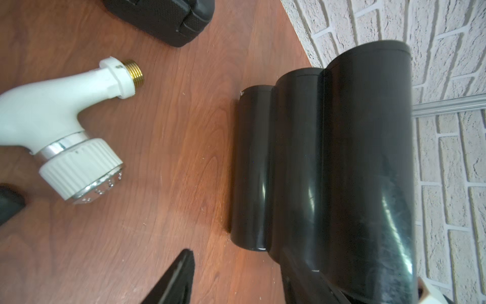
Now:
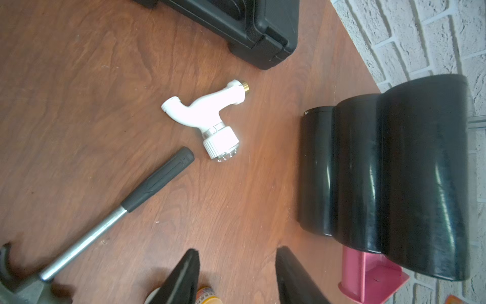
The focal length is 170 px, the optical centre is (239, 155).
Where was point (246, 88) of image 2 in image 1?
[134, 72]
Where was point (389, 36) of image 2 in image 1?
[327, 25]
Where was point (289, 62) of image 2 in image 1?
[218, 42]
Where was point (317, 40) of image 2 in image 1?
[255, 19]
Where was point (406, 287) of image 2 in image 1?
hidden
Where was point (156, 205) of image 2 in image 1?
out of view
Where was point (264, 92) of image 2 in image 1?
[181, 80]
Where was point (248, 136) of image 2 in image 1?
[156, 146]
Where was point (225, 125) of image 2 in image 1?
[88, 137]
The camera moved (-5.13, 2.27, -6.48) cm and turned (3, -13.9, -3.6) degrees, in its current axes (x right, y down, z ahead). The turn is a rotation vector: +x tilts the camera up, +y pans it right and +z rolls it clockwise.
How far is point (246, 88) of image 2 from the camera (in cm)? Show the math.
Match in image 1: (134, 72)
Lens distortion: small, but non-square pixels can throw off triangulation
Depth by eye ≈ 21.7 cm
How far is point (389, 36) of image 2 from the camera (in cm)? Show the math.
Match in image 1: (327, 25)
Lens distortion: small, but non-square pixels can throw off triangulation
Depth by eye ≈ 43.5 cm
